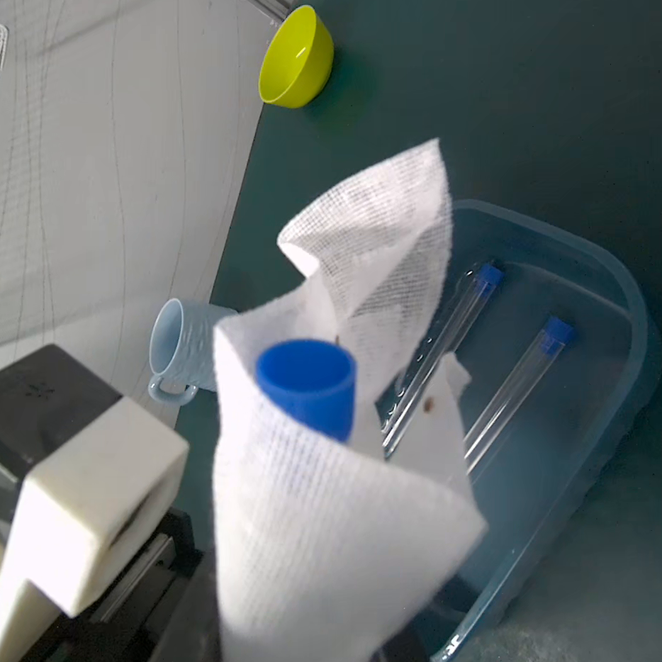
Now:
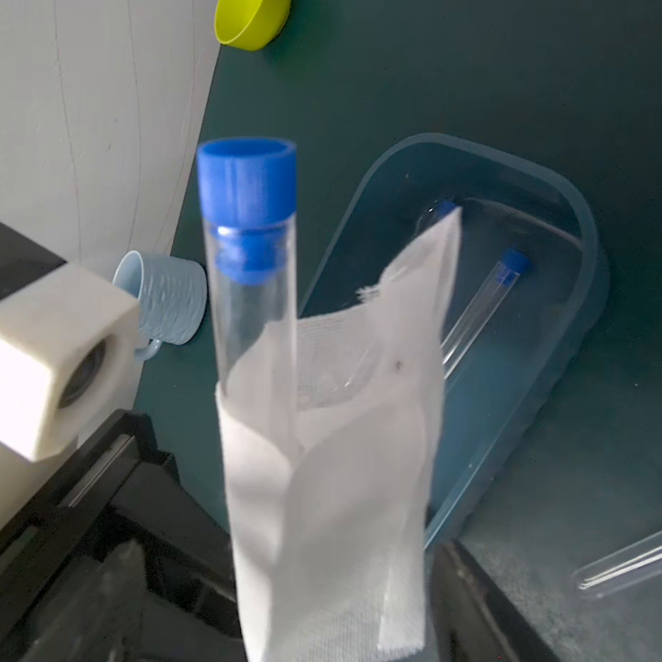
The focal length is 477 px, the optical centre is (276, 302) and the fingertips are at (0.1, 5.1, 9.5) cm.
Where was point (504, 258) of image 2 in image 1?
[548, 327]
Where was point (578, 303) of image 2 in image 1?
[629, 385]
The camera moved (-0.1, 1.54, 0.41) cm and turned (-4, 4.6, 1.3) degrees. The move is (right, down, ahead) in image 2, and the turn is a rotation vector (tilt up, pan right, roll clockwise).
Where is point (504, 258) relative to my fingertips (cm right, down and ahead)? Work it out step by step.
Same point in image 1: (548, 327)
Lens distortion: small, but non-square pixels can throw off triangulation
Depth by eye: about 30.5 cm
Right of the camera: about 14.5 cm
Down from the camera: about -2.6 cm
From the fingertips = (right, down, depth) - fingertips = (14.5, -2.6, 30.5) - (0.1, 5.1, 9.5) = (14.4, -7.7, 21.0) cm
Would closing now pinch that exact spot? no
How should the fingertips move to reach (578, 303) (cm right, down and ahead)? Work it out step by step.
Same point in image 1: (629, 385)
Lens distortion: small, but non-square pixels can throw off triangulation
Depth by eye: about 21.4 cm
Right of the camera = (x - centre x) * depth / focal length = (578 - 276) * 21.4 / 477 = 13.5 cm
Down from the camera = (y - centre y) * depth / focal length = (303 - 302) * 21.4 / 477 = 0.0 cm
From the fingertips = (right, down, depth) - fingertips = (13.5, 0.0, 21.4) - (0.1, 5.1, 9.5) = (13.4, -5.1, 11.9) cm
Would closing now pinch that exact spot? no
